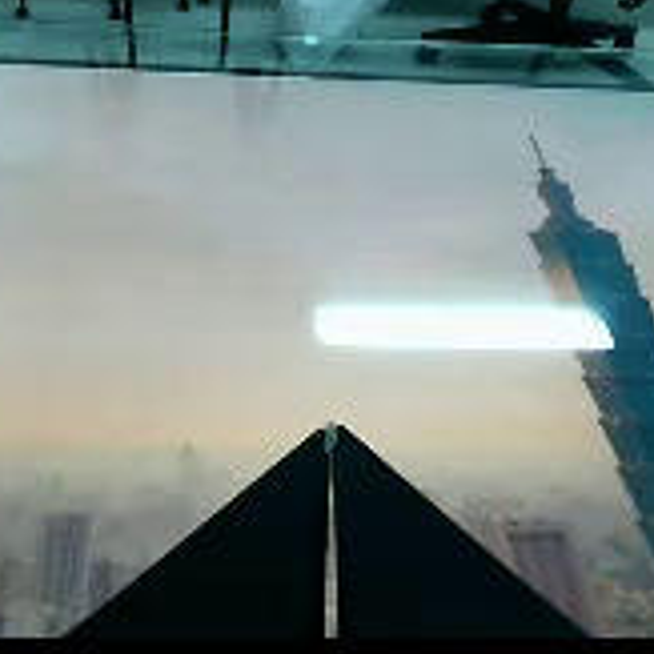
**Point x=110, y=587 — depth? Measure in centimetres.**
55.6 centimetres, roughly.

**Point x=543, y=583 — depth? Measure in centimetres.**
57.3 centimetres, roughly.

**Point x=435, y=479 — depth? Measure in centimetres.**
62.6 centimetres, roughly.

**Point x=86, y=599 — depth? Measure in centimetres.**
54.8 centimetres, roughly.

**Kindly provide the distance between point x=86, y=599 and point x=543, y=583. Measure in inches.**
approx 10.5 inches

